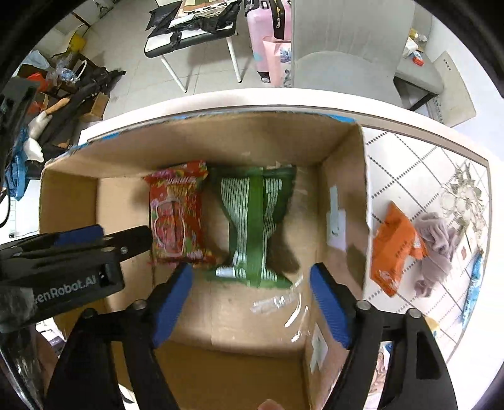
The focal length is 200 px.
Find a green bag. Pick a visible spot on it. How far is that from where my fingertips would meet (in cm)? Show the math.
Where the fingertips would meet: pixel (251, 267), depth ≈ 12.9 cm
Green bag: pixel (256, 221), depth ≈ 15.5 cm
Ahead = object depth - fingertip depth = 15.5 - 12.9 = 2.6 cm
Right of the fingertips ≈ 0.4 cm
Down from the fingertips ≈ -3.1 cm
Distance = √(ahead² + right² + down²) = √(2.6² + 0.4² + (-3.1)²) = 4.1 cm
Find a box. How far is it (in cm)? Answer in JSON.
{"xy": [343, 176], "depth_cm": 12.4}
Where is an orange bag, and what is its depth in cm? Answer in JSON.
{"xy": [393, 245], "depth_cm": 15.0}
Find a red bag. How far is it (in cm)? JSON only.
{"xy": [176, 217], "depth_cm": 18.8}
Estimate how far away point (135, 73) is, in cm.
101.9
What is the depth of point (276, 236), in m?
0.20
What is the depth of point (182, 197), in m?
0.18
